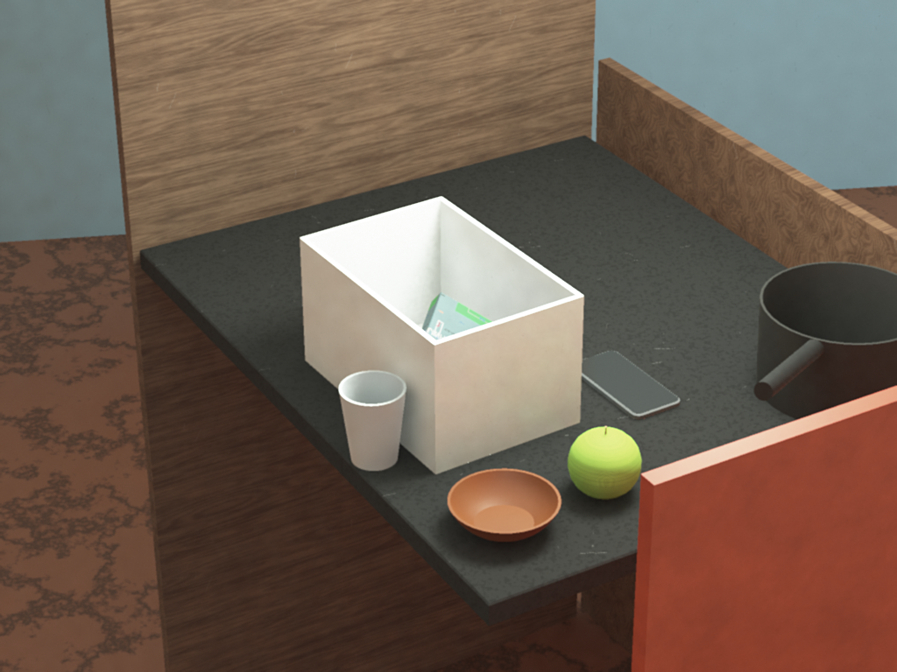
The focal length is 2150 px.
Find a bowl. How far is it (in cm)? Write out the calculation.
Pixel: (504, 504)
Opposite edges: (448, 505), (560, 505)
Apparent span = 560 - 448 = 112 px
Actual span ≈ 12.0 cm
Distance from the camera = focal length · actual span / apparent span = 2150 · 12.0 / 112 = 230.4 cm
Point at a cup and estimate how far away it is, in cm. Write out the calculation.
Pixel: (373, 417)
Opposite edges: (372, 370), (372, 470)
Apparent span = 470 - 370 = 100 px
Actual span ≈ 11.3 cm
Distance from the camera = focal length · actual span / apparent span = 2150 · 11.3 / 100 = 242.9 cm
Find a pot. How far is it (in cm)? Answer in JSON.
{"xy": [829, 316], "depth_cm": 265.2}
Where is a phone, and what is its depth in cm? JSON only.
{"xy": [627, 385], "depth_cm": 257.7}
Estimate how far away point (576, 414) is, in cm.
251.3
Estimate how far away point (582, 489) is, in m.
2.367
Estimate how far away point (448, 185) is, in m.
3.068
